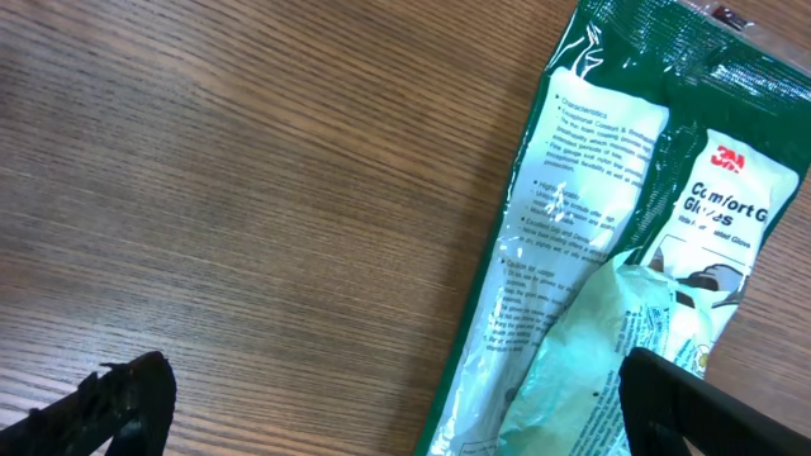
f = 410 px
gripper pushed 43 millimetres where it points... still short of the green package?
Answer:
yes
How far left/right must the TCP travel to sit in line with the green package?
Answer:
right: 85 millimetres
